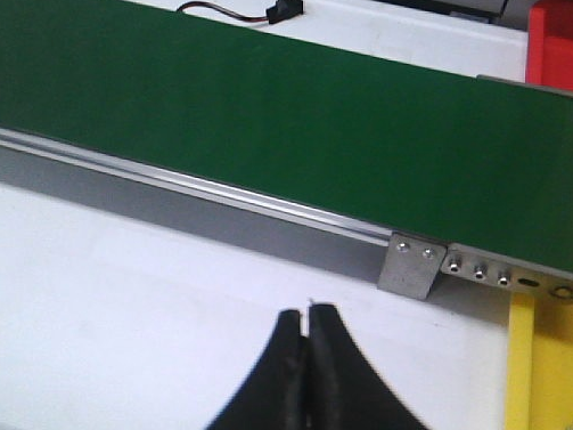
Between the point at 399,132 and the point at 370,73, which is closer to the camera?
the point at 399,132

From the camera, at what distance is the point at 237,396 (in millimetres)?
82

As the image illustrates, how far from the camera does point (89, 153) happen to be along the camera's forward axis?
0.362 m

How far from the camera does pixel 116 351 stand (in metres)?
0.360

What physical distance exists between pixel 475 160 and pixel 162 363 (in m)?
0.237

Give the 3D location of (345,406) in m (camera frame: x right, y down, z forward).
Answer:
(0.008, 0.026, 0.077)

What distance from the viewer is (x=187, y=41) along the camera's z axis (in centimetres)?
42.2

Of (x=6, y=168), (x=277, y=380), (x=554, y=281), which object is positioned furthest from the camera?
(x=6, y=168)

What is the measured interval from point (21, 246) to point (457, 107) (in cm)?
32.0

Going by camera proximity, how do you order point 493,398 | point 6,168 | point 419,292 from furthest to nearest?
point 6,168
point 419,292
point 493,398

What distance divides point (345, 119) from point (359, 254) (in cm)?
9.7

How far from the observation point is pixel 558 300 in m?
0.328

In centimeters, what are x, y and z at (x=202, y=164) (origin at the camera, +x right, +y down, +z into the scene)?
(-5.3, -3.2, 35.5)

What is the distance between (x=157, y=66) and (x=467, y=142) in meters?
0.224

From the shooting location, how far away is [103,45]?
0.419 m

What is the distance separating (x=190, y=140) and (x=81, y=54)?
0.121 m

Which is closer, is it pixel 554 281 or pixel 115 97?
pixel 554 281

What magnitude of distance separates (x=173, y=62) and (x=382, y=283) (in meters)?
0.217

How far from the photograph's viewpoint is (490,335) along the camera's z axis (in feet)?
1.202

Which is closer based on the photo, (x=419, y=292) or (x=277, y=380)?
(x=277, y=380)

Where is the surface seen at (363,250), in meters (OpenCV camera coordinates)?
(0.056, 0.025, 0.403)

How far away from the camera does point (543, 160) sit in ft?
1.183

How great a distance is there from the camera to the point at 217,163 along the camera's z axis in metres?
0.356
